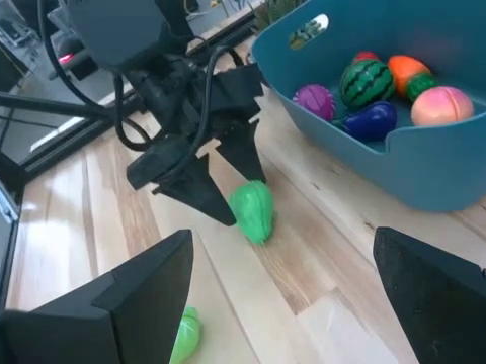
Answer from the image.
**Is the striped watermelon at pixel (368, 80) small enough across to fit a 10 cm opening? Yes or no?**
yes

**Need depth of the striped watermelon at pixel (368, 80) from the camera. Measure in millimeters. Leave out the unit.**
360

